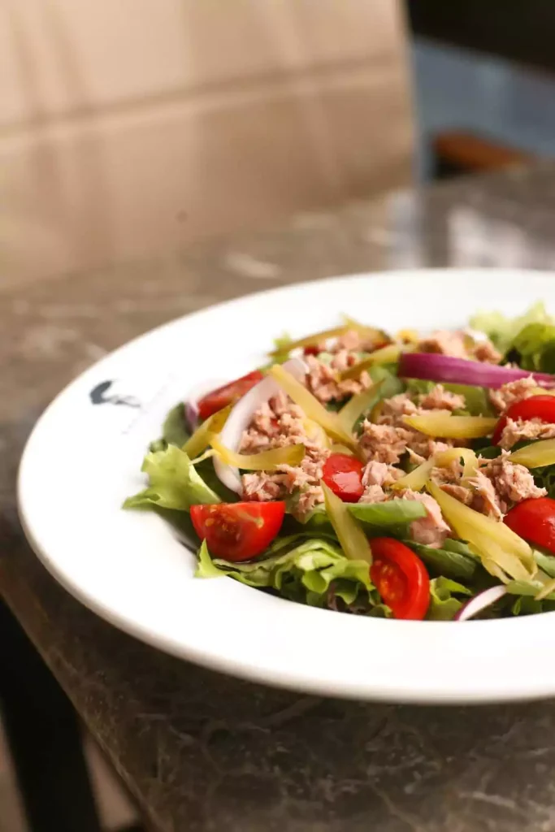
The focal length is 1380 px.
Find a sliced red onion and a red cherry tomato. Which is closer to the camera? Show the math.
Sliced red onion: at (245, 419), depth ~ 53.7 cm
Red cherry tomato: at (238, 527), depth ~ 47.7 cm
Depths: 47.7 < 53.7
Closer: red cherry tomato
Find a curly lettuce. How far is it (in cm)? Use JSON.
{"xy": [304, 574], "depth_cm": 45.6}
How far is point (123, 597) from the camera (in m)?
0.441
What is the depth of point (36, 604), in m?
0.505
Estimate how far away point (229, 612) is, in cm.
43.7
